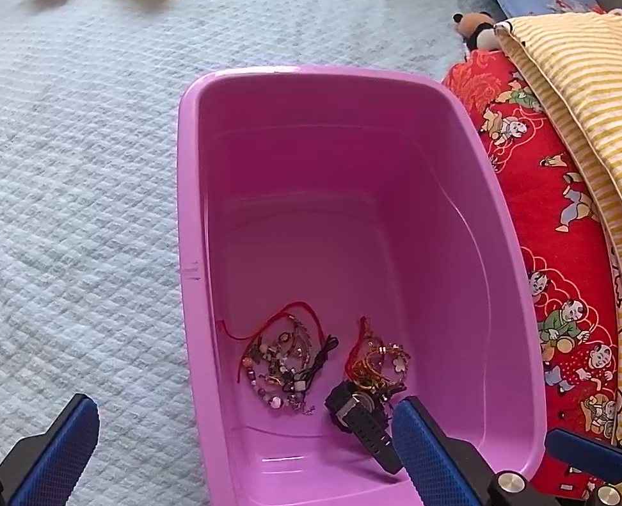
distance camera the spot at (54, 211)
A: 8.5 inches
B: 4.6 inches
C: 15.7 inches
D: 2.5 inches
Answer: C
How far off is the spot at (446, 14) from whoever took this picture?
A: 27.0 inches
B: 45.8 inches
Answer: A
What's the depth to the spot at (334, 252)?
A: 17.9 inches
B: 12.0 inches
Answer: A
Please tell me the depth of the spot at (326, 88) as seen from the camera.
A: 7.4 inches
B: 12.6 inches
C: 21.5 inches
Answer: B
Estimate the depth separation of the spot at (363, 191) relative to the spot at (329, 96).
A: 6.1 inches
B: 12.2 inches
Answer: A
Depth to the spot at (107, 445), please.
A: 13.1 inches
B: 8.1 inches
Answer: A
